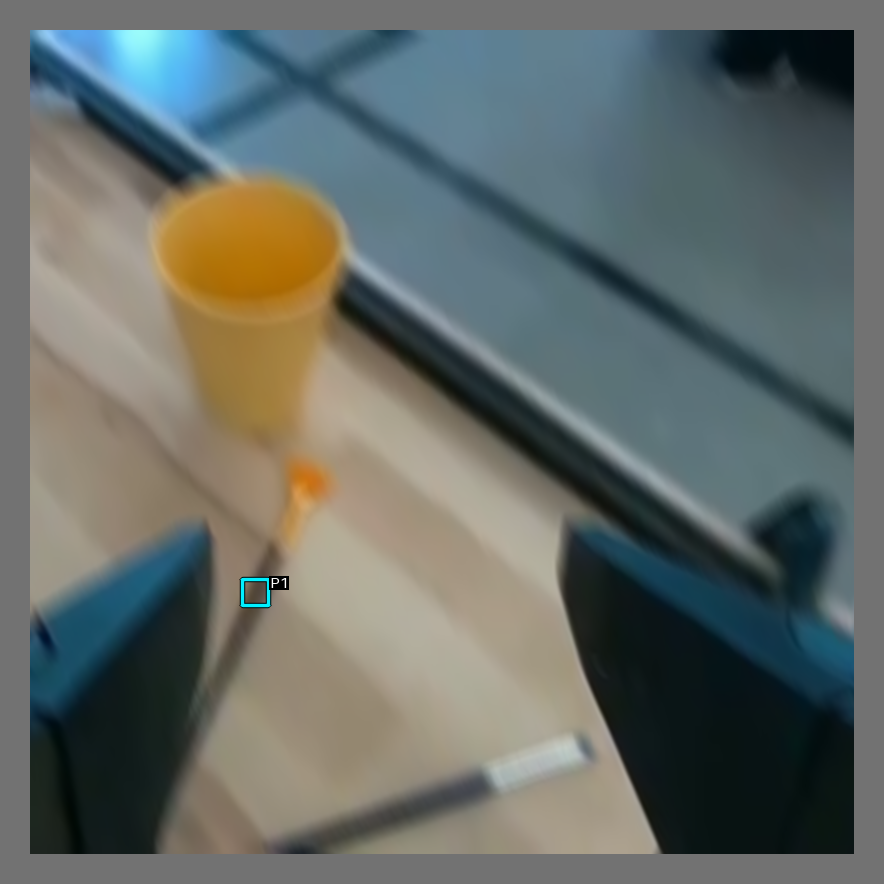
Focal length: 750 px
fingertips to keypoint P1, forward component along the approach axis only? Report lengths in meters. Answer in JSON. {"result_m": 0.194}
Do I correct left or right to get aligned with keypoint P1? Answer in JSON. {"result": "left"}
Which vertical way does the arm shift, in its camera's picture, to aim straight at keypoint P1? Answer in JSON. {"result": "down"}
